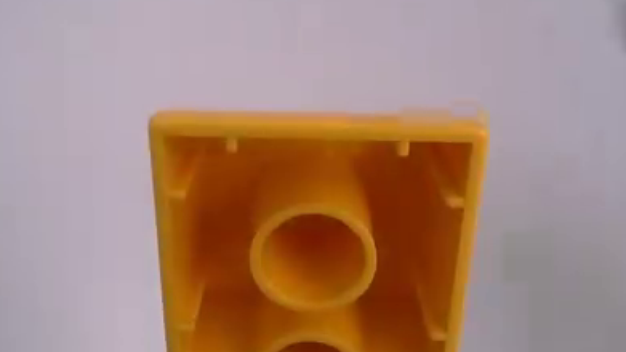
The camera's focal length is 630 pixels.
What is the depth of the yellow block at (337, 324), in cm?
7.3
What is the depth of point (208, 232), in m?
0.084
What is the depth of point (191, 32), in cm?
30.6
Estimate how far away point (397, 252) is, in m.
0.084
